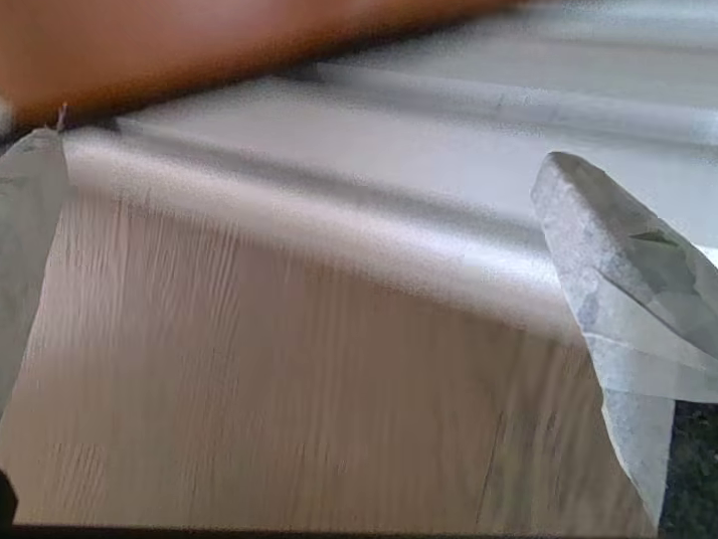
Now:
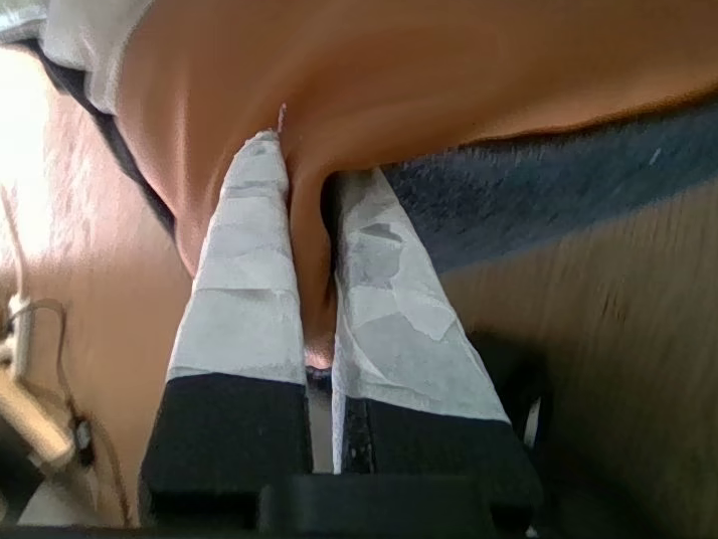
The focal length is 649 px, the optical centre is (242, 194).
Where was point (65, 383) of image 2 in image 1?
out of view
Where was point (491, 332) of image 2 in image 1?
out of view
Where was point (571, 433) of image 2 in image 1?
out of view
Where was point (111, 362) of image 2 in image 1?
out of view
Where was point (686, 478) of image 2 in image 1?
out of view
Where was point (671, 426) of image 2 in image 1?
out of view
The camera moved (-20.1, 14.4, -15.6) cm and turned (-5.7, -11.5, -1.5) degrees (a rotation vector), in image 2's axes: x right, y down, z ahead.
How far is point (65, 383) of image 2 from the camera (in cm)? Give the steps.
Same point in image 1: out of view, so can't triangulate
Depth by eye ≈ 151.1 cm
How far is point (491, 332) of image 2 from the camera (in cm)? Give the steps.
Same point in image 1: out of view, so can't triangulate
Depth by eye ≈ 63.7 cm
